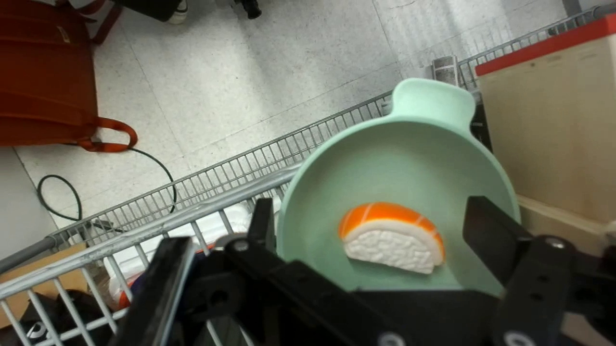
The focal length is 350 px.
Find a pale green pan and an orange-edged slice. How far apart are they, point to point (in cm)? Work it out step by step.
Pale green pan: pixel (407, 159), depth ≈ 18.4 cm
Orange-edged slice: pixel (390, 237), depth ≈ 19.1 cm
Gap in the image plane ≈ 4.3 cm
Depth gap = 19.1 - 18.4 = 0.7 cm
Distance = sqrt(gap in the image plane^2 + depth gap^2) = sqrt(4.3^2 + 0.7^2) = 4.4 cm
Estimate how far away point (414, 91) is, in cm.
16.6
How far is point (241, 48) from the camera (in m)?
0.890
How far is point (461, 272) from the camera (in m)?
0.185
